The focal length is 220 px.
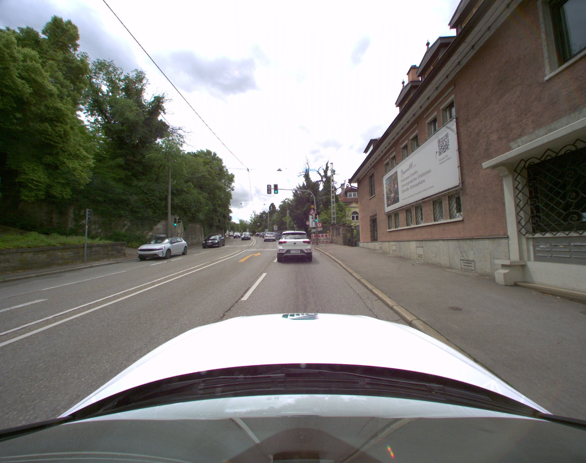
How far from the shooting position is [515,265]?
190 inches

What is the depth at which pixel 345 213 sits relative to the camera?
3201 centimetres

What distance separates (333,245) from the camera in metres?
20.6

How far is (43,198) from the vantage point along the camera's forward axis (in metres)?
12.9

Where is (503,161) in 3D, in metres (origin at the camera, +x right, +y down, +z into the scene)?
(4.52, -1.48, 4.81)

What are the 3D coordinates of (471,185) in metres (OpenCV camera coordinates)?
(4.94, -1.24, 6.20)

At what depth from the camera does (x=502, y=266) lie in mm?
5057

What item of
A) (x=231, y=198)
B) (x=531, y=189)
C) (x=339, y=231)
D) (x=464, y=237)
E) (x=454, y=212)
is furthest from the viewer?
(x=231, y=198)

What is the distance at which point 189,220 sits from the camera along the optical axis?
26774mm

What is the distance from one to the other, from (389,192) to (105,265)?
15.8 m

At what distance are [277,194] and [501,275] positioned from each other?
19.5 metres

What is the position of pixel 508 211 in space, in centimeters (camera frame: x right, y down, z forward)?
(491, -44, 510)

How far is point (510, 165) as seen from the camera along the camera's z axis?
197 inches

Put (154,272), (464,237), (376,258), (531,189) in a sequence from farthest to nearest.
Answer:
(376,258)
(154,272)
(464,237)
(531,189)

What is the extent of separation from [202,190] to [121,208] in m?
16.7

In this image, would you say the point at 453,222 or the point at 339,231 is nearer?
the point at 453,222

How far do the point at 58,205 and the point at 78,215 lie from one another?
154 cm

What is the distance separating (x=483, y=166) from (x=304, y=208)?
93.4 feet

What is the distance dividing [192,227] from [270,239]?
36.6 feet

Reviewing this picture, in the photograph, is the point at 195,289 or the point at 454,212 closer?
the point at 195,289

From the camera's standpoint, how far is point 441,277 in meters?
6.12

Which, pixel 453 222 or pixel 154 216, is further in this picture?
pixel 154 216

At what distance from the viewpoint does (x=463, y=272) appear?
6.43 m
